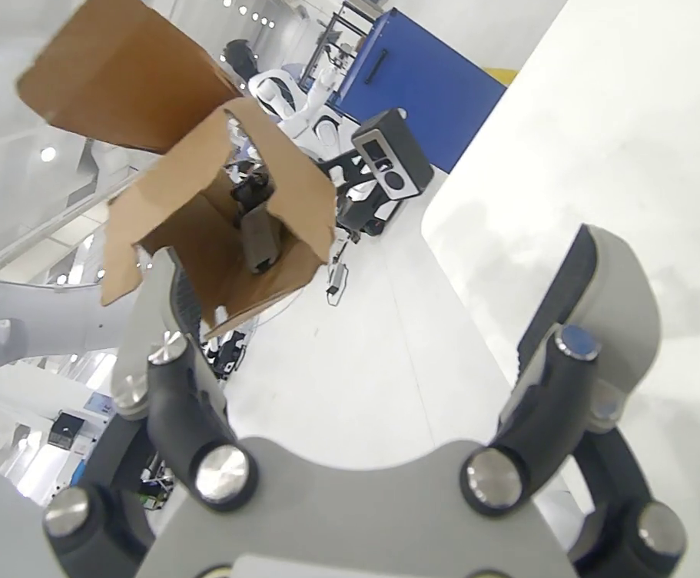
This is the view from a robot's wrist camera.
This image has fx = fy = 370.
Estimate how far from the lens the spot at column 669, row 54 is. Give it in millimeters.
323 millimeters
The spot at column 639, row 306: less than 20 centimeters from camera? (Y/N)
Y
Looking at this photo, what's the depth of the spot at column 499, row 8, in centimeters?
236 centimeters
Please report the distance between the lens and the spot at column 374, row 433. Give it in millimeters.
1863 millimeters
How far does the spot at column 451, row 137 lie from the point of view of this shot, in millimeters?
1409 millimeters
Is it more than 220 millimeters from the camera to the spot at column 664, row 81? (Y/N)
Y
